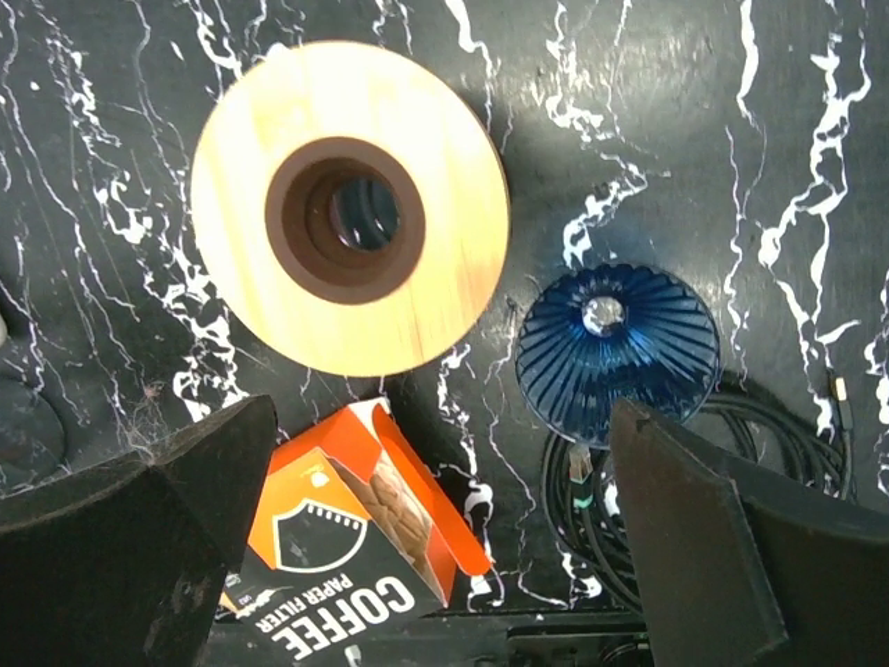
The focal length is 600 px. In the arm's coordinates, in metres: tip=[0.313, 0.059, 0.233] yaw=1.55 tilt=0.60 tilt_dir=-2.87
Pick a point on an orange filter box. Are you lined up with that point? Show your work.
Orange filter box: pixel (363, 542)
Where the gripper would land if lowered straight down: (523, 260)
Gap right in the picture ~ -0.091 m
Gap up in the picture ~ -0.172 m
Picture right, in the arm's axes = (cos(yaw), sin(yaw)) = (cos(1.55), sin(1.55)) = (0.021, 1.000)
Picture up, in the arm's axes = (-sin(yaw), cos(yaw)) = (-1.000, 0.021)
Move = gap right * picture right + gap up * picture up = -0.091 * (0.021, 1.000) + (-0.172) * (-1.000, 0.021) = (0.170, -0.095) m
New position = tip + move = (0.313, 0.059) + (0.170, -0.095) = (0.483, -0.036) m
Distance to move = sqrt(0.170**2 + (-0.095)**2) = 0.195 m
Lined up (within 0.02 m)? 0.195 >= 0.02, so no
